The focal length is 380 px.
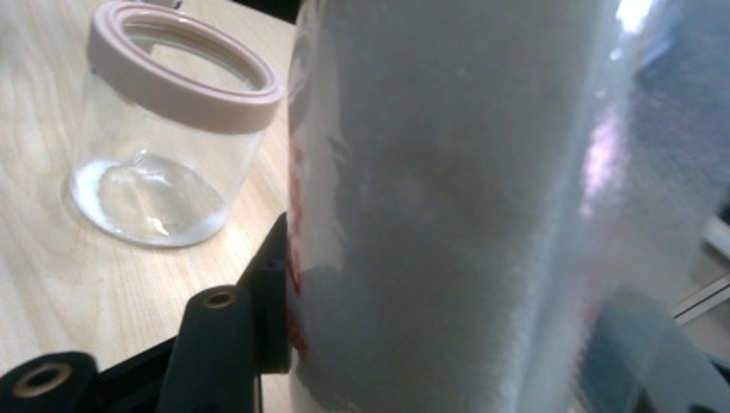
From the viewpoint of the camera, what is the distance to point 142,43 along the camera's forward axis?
0.548 feet

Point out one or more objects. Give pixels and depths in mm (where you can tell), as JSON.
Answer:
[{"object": "jar", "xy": [162, 147], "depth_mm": 155}, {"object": "bag", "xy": [448, 198]}]

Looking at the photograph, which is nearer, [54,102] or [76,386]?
[76,386]

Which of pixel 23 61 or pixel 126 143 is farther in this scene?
pixel 23 61

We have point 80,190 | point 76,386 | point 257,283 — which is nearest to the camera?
point 76,386

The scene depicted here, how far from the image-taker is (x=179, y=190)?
0.172 metres

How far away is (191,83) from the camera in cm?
13.9

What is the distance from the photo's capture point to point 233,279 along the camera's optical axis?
0.200 metres

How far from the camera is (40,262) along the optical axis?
0.516ft

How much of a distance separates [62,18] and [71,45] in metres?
0.044

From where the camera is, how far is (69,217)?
0.179m

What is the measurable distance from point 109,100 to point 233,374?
13.8cm

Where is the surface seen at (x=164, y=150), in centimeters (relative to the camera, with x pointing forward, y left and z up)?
(15.6, 8.4, 2.3)

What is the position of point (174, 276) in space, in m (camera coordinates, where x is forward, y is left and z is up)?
(0.184, 0.094, -0.034)

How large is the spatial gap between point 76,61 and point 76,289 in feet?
0.664

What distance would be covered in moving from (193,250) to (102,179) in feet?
0.184

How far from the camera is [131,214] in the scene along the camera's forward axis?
17.4 centimetres

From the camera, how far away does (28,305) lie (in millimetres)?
144
